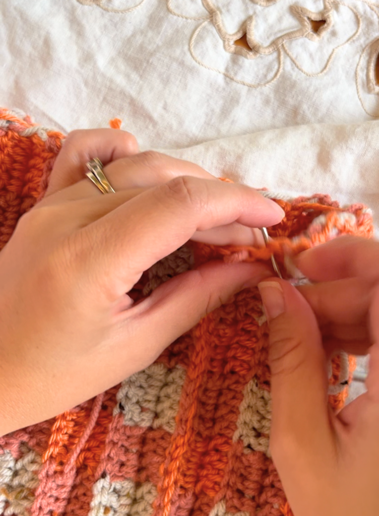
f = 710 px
nearest to cam (the silver ring|the surface at [374, 73])	The silver ring
nearest to cam (the surface at [131, 336]|the surface at [210, 66])	The surface at [131, 336]
the surface at [233, 162]–the silver ring @ [99, 176] distance	9.5 cm
Euclidean distance the surface at [210, 66] to the surface at [374, 73]	9.0 cm
